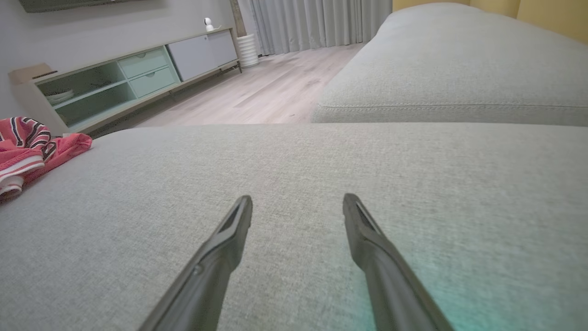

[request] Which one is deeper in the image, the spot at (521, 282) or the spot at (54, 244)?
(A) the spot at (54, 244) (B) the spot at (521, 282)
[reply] A
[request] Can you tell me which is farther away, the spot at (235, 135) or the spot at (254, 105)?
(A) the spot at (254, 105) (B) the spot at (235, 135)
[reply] A
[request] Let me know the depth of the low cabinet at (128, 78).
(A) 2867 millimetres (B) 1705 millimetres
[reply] B
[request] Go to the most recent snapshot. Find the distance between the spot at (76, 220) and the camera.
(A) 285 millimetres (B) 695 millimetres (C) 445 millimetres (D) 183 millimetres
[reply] D
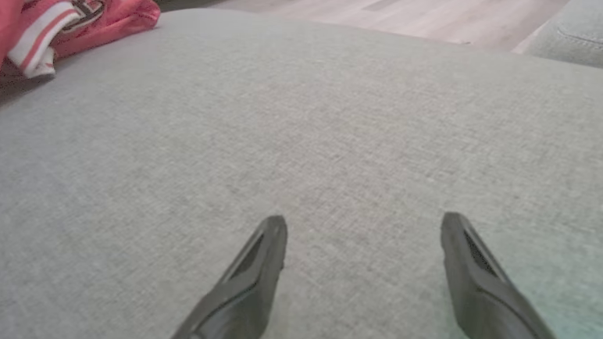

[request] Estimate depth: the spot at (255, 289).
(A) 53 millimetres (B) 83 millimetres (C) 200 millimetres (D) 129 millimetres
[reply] B
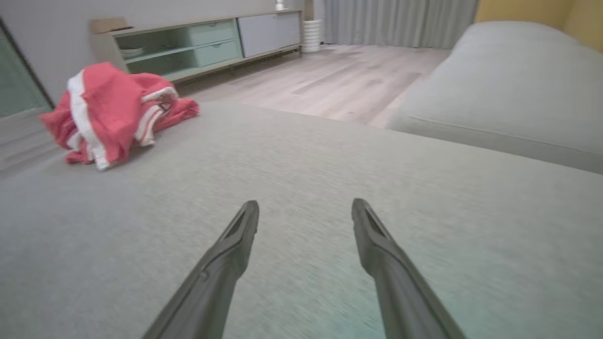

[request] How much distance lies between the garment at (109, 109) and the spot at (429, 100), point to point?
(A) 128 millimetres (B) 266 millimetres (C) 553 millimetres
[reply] C
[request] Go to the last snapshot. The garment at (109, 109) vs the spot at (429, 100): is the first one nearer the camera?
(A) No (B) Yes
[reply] B
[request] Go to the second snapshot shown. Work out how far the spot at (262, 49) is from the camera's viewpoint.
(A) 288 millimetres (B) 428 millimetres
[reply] A
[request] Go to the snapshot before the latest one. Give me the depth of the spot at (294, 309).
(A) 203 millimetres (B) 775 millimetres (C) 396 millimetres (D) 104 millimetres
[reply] D
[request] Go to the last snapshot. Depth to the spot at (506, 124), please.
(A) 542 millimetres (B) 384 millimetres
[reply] B
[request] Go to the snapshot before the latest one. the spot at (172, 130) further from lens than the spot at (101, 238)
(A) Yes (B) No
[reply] A
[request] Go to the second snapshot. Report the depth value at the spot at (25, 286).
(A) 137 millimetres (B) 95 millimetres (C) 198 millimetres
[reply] A
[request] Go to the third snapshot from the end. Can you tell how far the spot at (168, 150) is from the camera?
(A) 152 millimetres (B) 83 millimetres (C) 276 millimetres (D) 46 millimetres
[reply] C
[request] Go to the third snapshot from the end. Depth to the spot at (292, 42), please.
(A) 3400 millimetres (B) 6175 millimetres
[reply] A
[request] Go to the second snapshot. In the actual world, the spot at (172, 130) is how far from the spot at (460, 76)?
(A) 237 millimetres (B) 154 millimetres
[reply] B
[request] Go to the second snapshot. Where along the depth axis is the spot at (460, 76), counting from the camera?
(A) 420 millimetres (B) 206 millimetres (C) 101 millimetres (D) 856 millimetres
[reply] B
